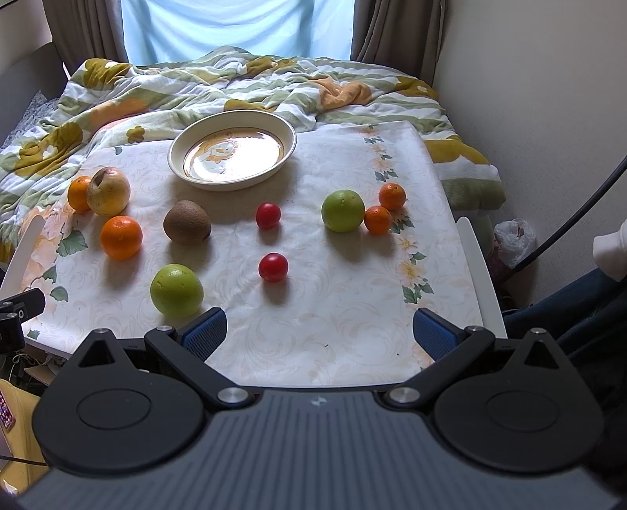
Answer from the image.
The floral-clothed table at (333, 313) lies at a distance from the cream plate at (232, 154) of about 286 millimeters.
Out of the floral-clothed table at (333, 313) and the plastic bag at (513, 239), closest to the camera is the floral-clothed table.
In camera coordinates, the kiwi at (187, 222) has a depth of 303 millimeters.
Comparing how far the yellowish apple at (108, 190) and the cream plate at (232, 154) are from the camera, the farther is the cream plate.
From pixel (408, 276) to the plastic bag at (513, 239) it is 601 millimeters.
